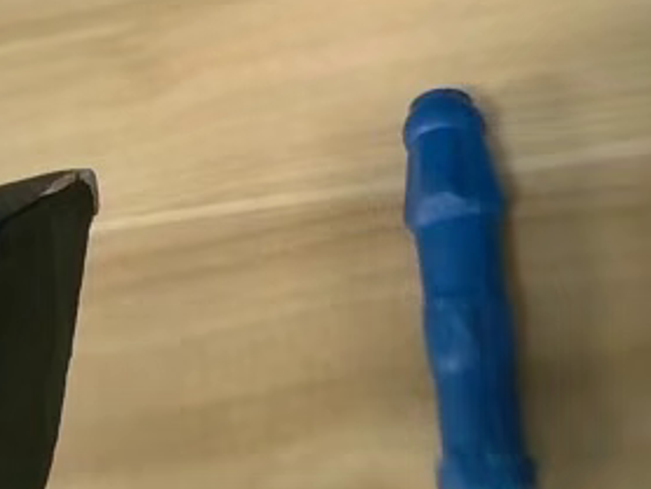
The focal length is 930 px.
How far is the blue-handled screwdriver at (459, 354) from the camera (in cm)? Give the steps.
Actual size ≈ 1.7 cm
Edges: (429, 358), (513, 348)
Apparent size = √((513 - 429)² + (358 - 348)²) = 85 px
Depth = focal length · actual size / apparent size = 930 · 1.7 / 85 = 18.6 cm
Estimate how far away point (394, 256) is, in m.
0.21
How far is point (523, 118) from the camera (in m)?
0.22
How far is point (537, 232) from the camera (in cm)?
20.3
